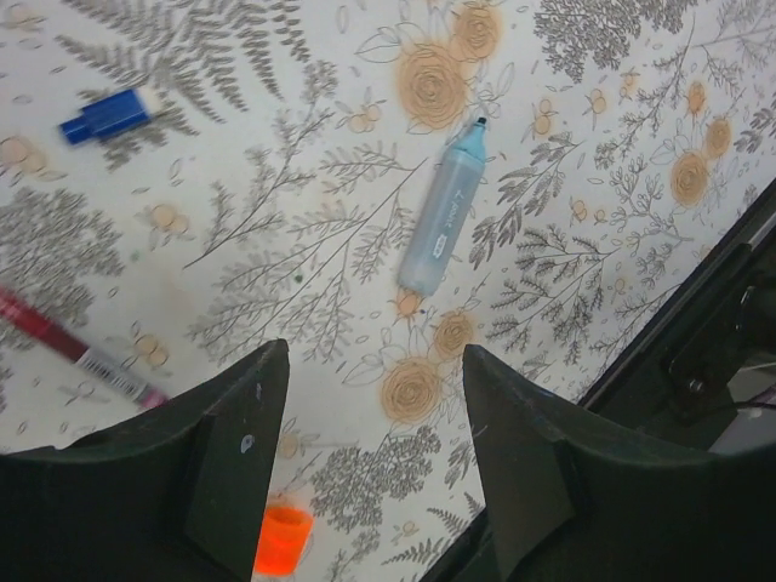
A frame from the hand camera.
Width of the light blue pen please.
The physical width of the light blue pen comes out to 23 mm.
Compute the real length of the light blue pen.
Physically, the light blue pen is about 101 mm in length.
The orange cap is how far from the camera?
The orange cap has a depth from the camera of 253 mm.
